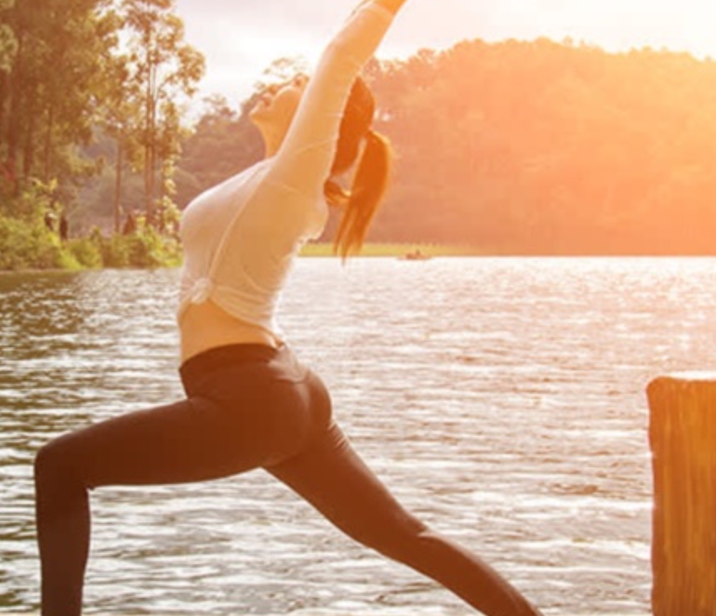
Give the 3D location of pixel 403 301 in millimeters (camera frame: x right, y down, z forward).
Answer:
(1188, -175, 39993)

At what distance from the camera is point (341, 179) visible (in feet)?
14.5

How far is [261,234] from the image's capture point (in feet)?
13.4

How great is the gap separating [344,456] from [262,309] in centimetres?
52

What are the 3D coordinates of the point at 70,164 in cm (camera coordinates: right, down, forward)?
(-1282, -642, 6666)

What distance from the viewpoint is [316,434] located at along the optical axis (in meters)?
4.24

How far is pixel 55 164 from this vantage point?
218ft

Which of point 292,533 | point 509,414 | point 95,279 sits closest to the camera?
point 292,533

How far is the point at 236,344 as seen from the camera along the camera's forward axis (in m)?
4.09

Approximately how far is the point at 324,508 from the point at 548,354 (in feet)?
63.3

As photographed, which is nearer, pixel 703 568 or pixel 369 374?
pixel 703 568

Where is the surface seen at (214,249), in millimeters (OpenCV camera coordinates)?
(-393, -160, 4104)

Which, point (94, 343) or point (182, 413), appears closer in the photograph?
point (182, 413)

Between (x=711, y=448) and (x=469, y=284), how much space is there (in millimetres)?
50017

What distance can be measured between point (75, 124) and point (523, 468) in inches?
2017

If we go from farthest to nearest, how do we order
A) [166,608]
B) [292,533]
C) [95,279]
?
[95,279], [292,533], [166,608]

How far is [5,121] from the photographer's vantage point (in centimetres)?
6067

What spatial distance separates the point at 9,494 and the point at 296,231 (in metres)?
7.01

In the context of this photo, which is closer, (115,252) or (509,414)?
(509,414)

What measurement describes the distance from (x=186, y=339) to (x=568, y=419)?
38.7 feet

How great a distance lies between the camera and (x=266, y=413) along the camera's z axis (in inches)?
161

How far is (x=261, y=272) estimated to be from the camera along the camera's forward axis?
410 centimetres

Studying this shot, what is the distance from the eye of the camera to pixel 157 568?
863cm
